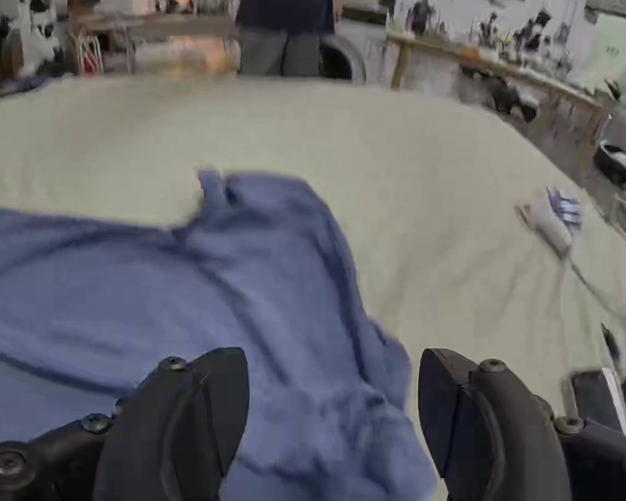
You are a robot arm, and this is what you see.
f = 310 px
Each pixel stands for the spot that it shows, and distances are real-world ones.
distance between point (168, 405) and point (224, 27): 165.9 centimetres
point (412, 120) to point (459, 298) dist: 68.1 centimetres
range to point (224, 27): 122.5 centimetres
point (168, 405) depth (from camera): 7.6 centimetres
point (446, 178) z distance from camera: 57.6 centimetres
